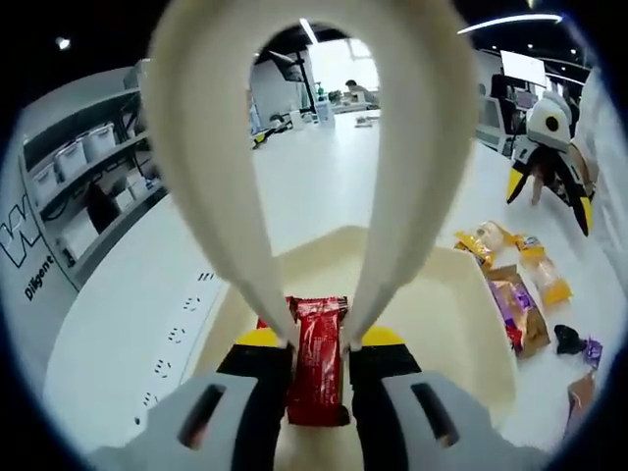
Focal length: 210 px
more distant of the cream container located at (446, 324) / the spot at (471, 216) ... the spot at (471, 216)
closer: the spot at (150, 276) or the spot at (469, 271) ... the spot at (469, 271)
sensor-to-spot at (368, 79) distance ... 3208 millimetres
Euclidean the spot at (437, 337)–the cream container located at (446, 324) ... 13 millimetres
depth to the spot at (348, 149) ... 514 millimetres
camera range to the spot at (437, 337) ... 113 millimetres
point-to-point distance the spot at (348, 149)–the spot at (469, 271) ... 469 millimetres
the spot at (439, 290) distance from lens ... 139 millimetres
